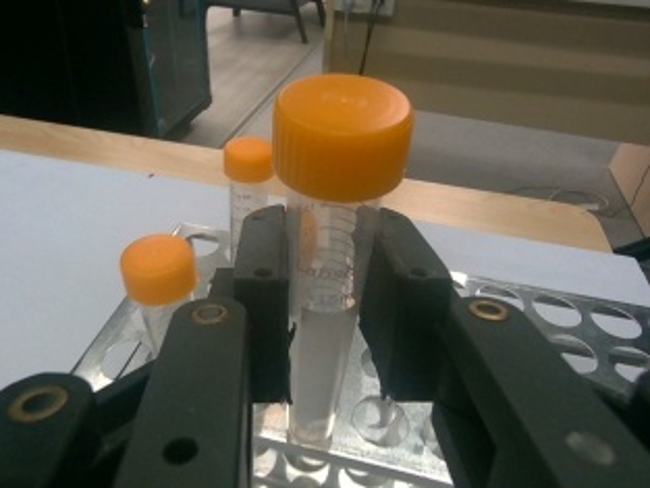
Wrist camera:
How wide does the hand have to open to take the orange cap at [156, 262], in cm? 2.0 centimetres.
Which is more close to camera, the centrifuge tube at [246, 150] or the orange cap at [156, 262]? The orange cap.
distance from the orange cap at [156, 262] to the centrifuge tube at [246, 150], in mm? 71 millimetres.
